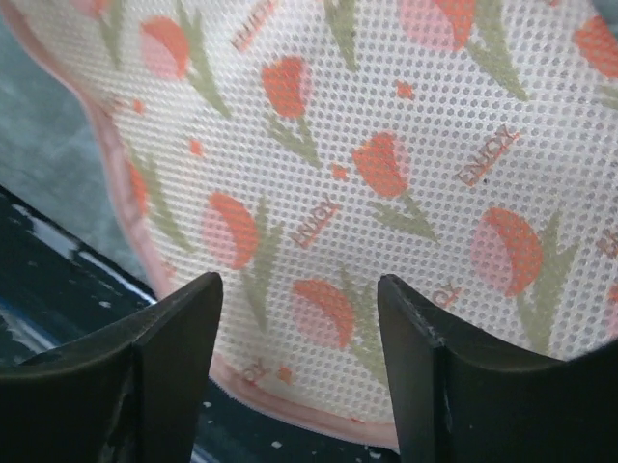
Input: What is the range offset of the spot at 31,288 behind the spot at 393,114?
A) 12.5 inches B) 3.0 inches C) 7.8 inches D) 4.8 inches
Output: B)
Input: What is the range offset of the spot at 19,284 behind the spot at 491,296?
A) 3.1 inches B) 4.4 inches
Output: A)
Input: How far back from the lens is the spot at 379,406?
A) 4.5 inches B) 1.7 inches C) 7.4 inches D) 2.8 inches
Output: C)
